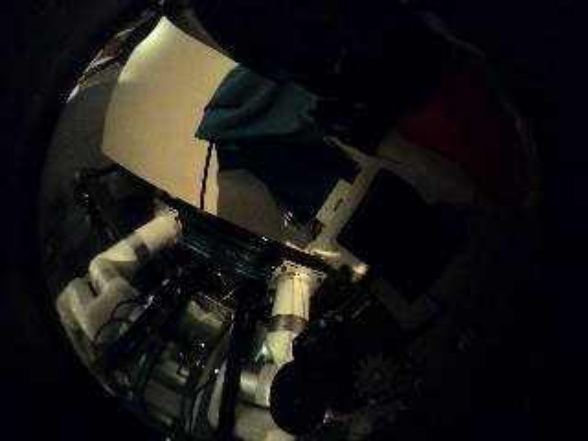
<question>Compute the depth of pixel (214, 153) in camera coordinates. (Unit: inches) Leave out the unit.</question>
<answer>9.1</answer>
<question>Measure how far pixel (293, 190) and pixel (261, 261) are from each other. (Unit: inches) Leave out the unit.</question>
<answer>10.4</answer>
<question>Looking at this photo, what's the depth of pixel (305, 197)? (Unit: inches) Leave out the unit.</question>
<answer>7.8</answer>
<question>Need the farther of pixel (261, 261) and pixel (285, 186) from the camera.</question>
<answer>pixel (261, 261)</answer>
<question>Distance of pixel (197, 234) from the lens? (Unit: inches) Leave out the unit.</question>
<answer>14.8</answer>
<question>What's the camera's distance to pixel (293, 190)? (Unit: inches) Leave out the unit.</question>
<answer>7.9</answer>
